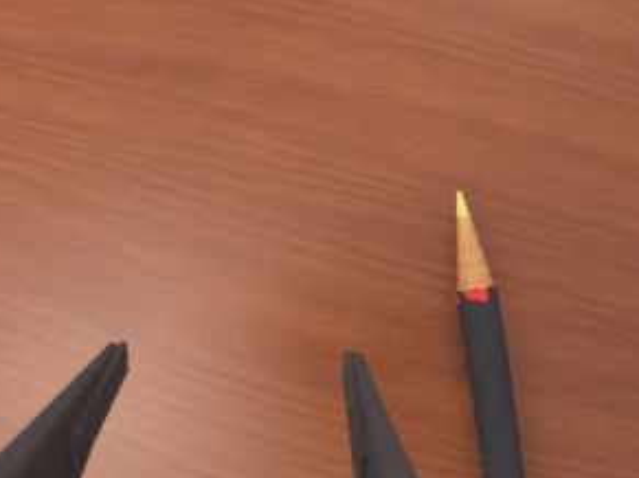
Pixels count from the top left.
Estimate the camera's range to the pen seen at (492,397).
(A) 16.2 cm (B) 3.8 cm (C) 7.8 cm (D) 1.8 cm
A
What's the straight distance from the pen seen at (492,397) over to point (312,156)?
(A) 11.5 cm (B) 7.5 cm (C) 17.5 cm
B
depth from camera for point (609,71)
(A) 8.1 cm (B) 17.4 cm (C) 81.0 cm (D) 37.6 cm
B
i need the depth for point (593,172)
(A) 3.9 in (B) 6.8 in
B
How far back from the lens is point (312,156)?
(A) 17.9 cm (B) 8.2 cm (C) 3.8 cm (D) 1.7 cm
A
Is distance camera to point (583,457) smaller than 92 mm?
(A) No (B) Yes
A
